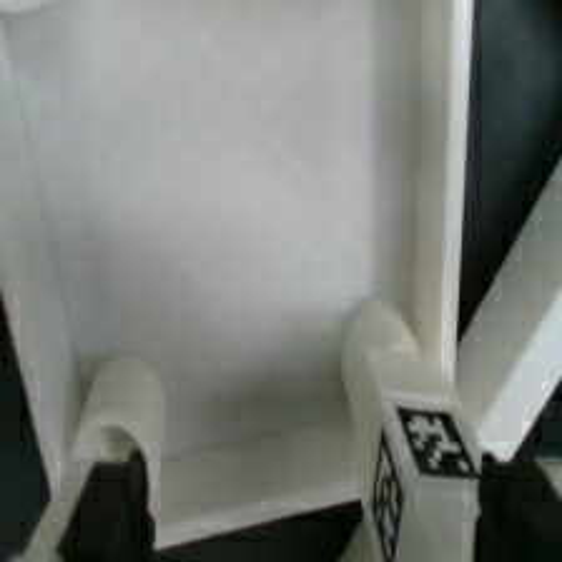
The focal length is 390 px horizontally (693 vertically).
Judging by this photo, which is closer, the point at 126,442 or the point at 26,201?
the point at 26,201

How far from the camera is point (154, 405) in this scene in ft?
0.560

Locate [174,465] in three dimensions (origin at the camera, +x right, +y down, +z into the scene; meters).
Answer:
(-0.052, 0.050, 0.188)

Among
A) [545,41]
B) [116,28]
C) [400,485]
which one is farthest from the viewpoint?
[545,41]

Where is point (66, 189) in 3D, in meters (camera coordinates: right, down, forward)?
(-0.085, -0.019, 0.155)

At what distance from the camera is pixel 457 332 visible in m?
0.195

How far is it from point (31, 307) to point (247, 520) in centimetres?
9.9

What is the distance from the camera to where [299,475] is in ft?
0.594

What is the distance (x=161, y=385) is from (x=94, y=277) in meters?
0.039

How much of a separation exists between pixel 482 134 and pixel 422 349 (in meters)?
0.059

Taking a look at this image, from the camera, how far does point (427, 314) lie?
0.170 metres

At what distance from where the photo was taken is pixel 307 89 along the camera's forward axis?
156mm

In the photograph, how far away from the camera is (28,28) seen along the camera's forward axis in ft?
0.463

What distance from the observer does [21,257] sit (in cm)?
14.3

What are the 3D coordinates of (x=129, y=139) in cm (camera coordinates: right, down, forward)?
(-6.0, -3.0, 15.4)

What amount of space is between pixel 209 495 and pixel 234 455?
0.017 m

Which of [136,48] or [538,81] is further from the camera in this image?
[538,81]

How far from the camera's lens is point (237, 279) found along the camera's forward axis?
17.2cm

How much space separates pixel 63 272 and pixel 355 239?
0.400 ft

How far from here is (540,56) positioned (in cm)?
16.8

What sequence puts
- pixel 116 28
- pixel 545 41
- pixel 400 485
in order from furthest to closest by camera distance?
1. pixel 545 41
2. pixel 116 28
3. pixel 400 485

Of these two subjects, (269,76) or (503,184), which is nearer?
(269,76)

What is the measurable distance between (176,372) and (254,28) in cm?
9.1
